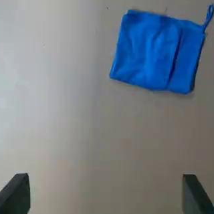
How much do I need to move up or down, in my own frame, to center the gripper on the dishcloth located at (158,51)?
8.2 cm up

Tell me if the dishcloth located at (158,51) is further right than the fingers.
yes

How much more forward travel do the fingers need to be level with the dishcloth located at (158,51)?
approximately 38.5 cm

